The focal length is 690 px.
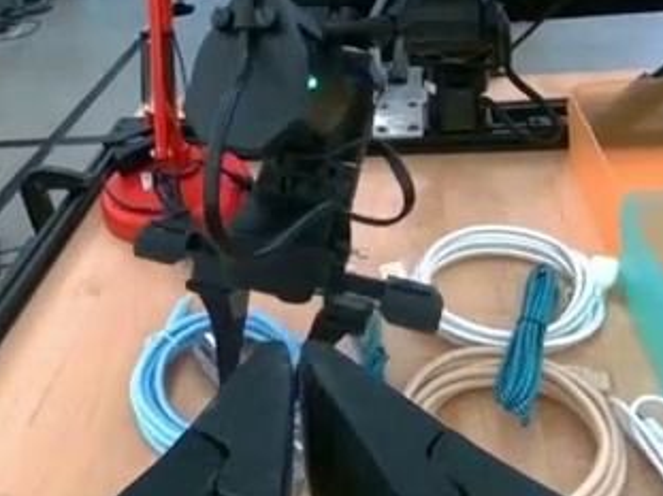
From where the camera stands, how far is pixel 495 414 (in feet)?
1.444

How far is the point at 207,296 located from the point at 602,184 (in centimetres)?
32.3

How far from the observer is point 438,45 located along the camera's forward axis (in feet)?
2.121

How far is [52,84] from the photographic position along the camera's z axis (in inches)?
131.07

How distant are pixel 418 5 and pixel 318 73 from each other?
0.336 metres

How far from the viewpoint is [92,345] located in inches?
20.01

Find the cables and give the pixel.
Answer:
(158, 388)

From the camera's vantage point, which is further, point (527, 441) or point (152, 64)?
point (152, 64)

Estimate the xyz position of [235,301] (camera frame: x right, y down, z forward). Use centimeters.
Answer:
(-5.9, 3.2, 41.5)

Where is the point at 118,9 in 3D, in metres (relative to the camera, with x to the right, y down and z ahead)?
(-1.361, -1.528, 4.243)

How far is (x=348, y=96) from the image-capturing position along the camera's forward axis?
14.34 inches

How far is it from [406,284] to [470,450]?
0.331m

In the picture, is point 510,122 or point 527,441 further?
point 510,122

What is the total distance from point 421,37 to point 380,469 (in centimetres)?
61.2

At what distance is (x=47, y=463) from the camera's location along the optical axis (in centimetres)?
42.0

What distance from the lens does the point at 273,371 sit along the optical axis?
0.303 ft

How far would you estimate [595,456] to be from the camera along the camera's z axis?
0.412 m

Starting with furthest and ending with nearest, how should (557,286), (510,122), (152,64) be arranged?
1. (510,122)
2. (152,64)
3. (557,286)
